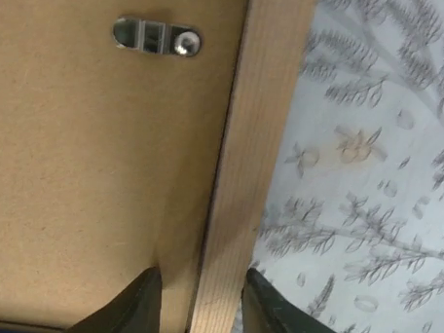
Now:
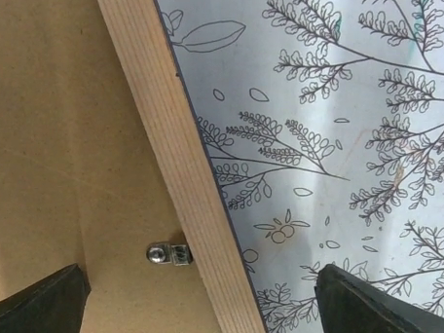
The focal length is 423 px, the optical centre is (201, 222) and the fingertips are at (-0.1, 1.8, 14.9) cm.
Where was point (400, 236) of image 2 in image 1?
out of view
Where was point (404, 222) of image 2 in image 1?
out of view
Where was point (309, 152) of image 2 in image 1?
[441, 83]
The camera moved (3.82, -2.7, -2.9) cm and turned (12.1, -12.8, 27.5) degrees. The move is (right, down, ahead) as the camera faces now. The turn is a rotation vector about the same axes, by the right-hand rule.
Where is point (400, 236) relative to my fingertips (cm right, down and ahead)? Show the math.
In image 1: out of view, so can't triangulate
Estimated depth ≈ 15.4 cm
Right of the camera = (x - centre x) * depth / focal length = (400 - 201) * 15.4 / 423 = 7.2 cm
Down from the camera = (y - centre y) * depth / focal length = (236 - 222) * 15.4 / 423 = 0.5 cm
From the fingertips = (right, down, depth) - fingertips = (7.2, 0.5, 15.4) - (-0.1, 1.8, 14.9) = (7.3, -1.3, 0.5) cm
Between the fingers? no
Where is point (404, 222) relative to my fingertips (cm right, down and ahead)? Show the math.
In image 1: out of view, so can't triangulate
Estimated depth ≈ 15.2 cm
Right of the camera = (x - centre x) * depth / focal length = (404 - 201) * 15.2 / 423 = 7.3 cm
Down from the camera = (y - centre y) * depth / focal length = (222 - 222) * 15.2 / 423 = 0.0 cm
From the fingertips = (right, down, depth) - fingertips = (7.3, 0.0, 15.2) - (-0.1, 1.8, 14.9) = (7.4, -1.8, 0.3) cm
Between the fingers? no
